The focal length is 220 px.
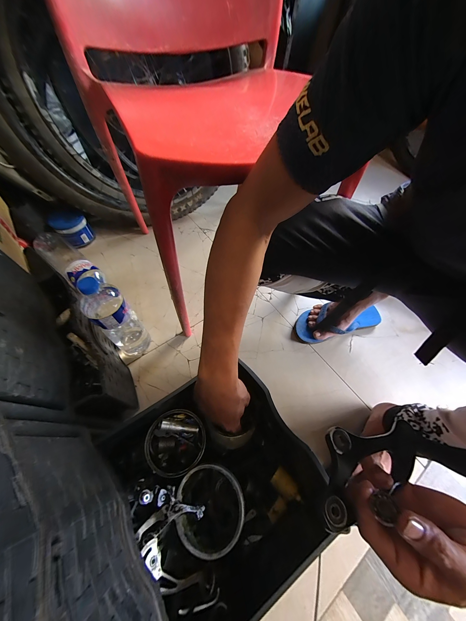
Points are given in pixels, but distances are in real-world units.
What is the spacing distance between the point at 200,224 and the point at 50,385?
733 millimetres

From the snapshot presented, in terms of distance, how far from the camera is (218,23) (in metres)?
0.481

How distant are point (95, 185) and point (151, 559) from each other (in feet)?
3.005

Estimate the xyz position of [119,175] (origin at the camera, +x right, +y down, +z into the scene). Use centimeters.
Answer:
(-31.4, -37.4, 60.8)

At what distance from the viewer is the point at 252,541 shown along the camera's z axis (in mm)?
376

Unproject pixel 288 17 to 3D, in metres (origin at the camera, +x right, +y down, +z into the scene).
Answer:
(0.168, -0.882, 0.657)

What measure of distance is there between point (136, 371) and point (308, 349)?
1.537 ft

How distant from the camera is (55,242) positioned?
71.7cm

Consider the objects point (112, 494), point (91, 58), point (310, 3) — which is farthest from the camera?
point (310, 3)

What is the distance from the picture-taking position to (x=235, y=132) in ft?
1.083

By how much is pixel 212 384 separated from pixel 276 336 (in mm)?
374

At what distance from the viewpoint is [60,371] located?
33.2 centimetres

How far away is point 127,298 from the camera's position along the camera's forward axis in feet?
2.211

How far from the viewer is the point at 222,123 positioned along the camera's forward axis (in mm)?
347

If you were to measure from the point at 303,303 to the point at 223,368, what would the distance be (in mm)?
475

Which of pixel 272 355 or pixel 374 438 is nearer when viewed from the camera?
pixel 374 438

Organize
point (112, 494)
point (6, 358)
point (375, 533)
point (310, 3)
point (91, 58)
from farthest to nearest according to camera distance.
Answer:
1. point (310, 3)
2. point (91, 58)
3. point (112, 494)
4. point (6, 358)
5. point (375, 533)

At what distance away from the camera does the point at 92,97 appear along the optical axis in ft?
1.477

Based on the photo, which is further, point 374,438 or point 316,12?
point 316,12

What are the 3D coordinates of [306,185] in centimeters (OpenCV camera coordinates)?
(7.5, -12.7, 22.2)

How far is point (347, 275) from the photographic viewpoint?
415 millimetres

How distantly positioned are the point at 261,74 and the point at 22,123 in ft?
2.011

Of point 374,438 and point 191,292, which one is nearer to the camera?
point 374,438
